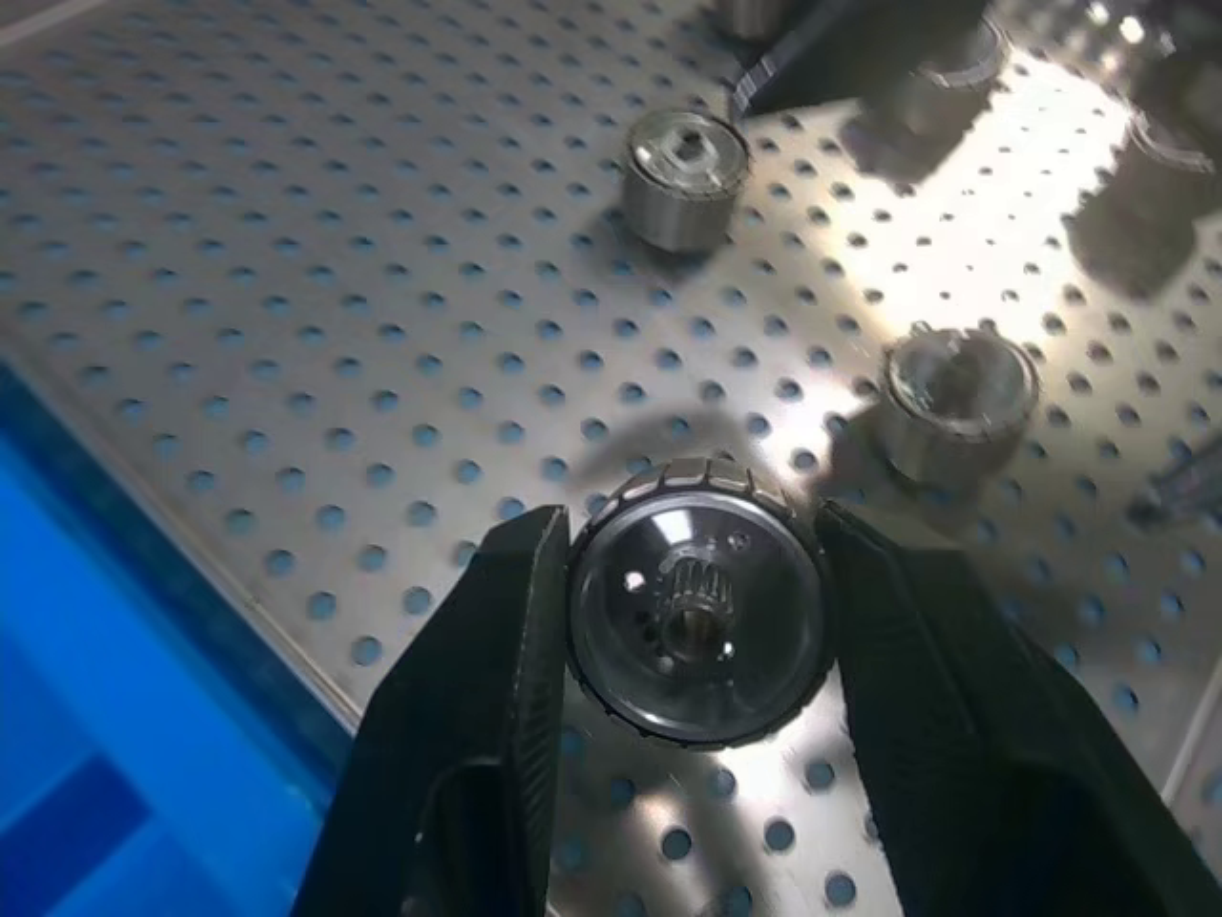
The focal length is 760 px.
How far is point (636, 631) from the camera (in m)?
0.102
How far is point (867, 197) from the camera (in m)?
0.241
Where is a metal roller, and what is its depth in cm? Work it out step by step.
Pixel: (690, 161)
Edge pixels: (677, 253), (693, 111)
Size in pixels = √((693 − 677)² + (253 − 111)²) = 143 px
Actual size ≈ 4.0 cm
Distance = focal length × actual size / size in pixels = 760 × 4.0 / 143 = 21.3 cm
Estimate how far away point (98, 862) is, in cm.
12.8
